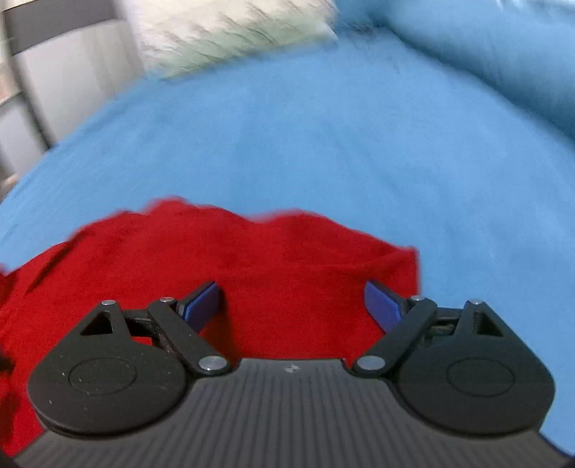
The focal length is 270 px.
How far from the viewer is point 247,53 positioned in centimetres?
75.6

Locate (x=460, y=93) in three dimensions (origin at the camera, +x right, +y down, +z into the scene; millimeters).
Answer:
(259, -209, 299)

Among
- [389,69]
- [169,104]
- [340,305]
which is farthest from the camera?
[169,104]

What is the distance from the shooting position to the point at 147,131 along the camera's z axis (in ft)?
1.441

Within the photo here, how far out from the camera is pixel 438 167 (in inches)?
7.73

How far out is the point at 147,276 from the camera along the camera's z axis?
0.157 m

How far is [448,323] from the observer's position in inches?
3.06

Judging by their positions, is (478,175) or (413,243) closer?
(413,243)

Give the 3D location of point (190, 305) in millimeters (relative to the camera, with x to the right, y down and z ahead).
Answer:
(-39, 29, 101)

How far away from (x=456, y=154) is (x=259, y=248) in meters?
0.193

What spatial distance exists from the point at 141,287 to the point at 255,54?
876mm

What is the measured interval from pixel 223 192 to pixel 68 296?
0.173 m

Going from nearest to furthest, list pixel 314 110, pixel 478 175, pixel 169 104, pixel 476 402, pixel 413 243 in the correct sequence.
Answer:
pixel 476 402 → pixel 413 243 → pixel 478 175 → pixel 314 110 → pixel 169 104

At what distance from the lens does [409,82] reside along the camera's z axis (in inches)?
14.50

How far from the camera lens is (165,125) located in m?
0.436

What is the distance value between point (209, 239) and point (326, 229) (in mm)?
78

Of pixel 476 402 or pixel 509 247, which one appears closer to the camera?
pixel 476 402

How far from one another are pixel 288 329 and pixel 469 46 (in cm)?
50.6

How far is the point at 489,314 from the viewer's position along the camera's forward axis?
71 mm

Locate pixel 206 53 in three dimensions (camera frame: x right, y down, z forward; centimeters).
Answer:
(-29.4, -64.5, 77.7)

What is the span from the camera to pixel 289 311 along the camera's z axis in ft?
0.416

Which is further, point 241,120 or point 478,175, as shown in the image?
point 241,120

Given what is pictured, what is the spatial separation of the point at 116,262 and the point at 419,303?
0.215 m
